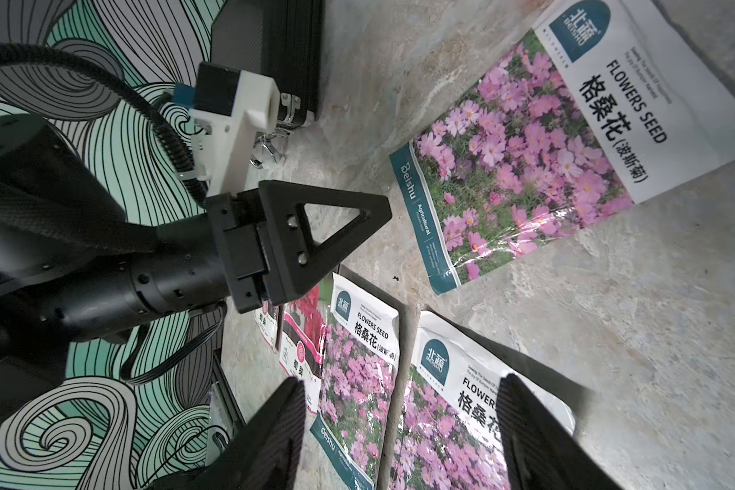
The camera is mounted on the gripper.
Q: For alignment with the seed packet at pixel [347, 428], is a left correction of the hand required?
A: Yes.
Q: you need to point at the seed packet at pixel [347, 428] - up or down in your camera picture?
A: down
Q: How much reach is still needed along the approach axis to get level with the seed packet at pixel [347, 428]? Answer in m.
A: 0.109
